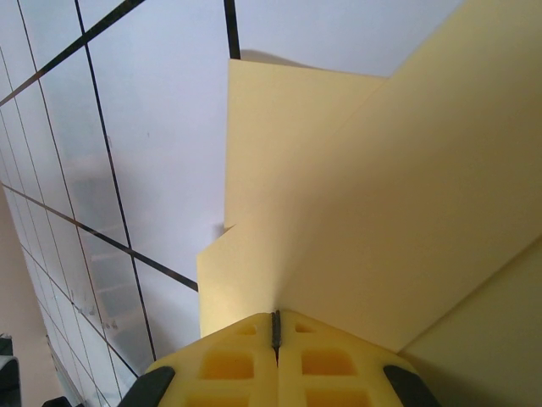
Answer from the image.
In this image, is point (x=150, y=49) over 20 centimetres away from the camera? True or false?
false
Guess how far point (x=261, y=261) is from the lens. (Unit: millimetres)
About 94 millimetres.
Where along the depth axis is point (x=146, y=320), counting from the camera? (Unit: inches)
7.1 inches from the camera.
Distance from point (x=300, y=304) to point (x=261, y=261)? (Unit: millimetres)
Just about 16 millimetres.
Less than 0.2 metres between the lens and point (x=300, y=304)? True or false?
true
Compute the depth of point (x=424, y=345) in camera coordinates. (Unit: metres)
I'd estimate 0.064 metres.
